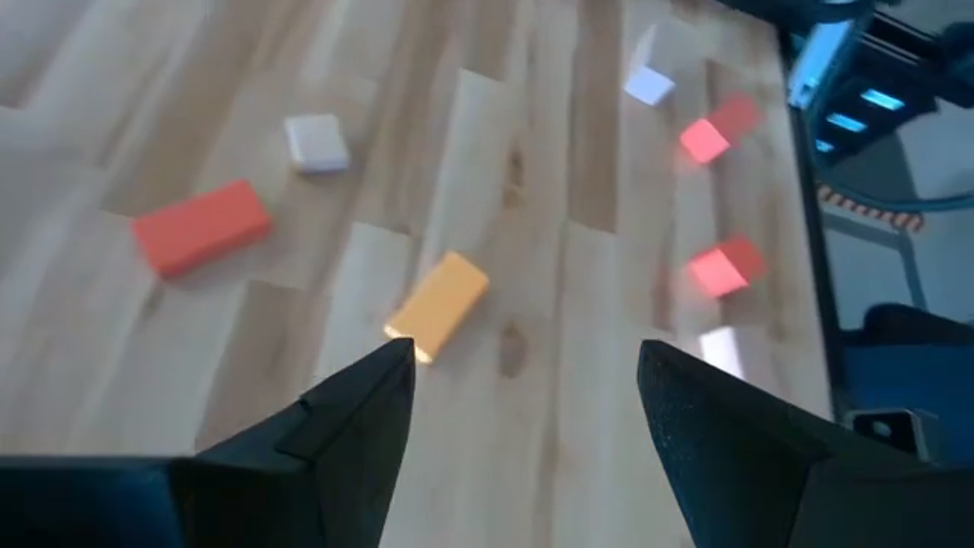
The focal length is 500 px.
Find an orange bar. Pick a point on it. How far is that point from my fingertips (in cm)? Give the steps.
Where the fingertips would meet: at (536, 365), depth ≈ 11.0 cm
Orange bar: at (439, 302), depth ≈ 27.6 cm
Ahead = object depth − fingertip depth = 27.6 − 11.0 = 16.6 cm
Right of the fingertips ≈ -3.9 cm
Down from the fingertips ≈ -0.6 cm
Straight-line distance = √(ahead² + right² + down²) = √(16.6² + (-3.9)² + (-0.6)²) = 17.1 cm
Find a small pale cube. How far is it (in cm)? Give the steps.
Pixel: (317, 143)
Edges: (288, 143), (346, 143)
Span in the image = 346 − 288 = 58 px
Real span ≈ 3.2 cm
Depth = focal length × real span ÷ span in the image = 500 × 3.2 ÷ 58 = 27.6 cm
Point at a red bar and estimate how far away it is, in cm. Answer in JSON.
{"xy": [200, 229], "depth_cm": 25.0}
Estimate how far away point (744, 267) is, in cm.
33.5
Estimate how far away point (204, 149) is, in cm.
27.8
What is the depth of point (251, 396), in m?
0.24
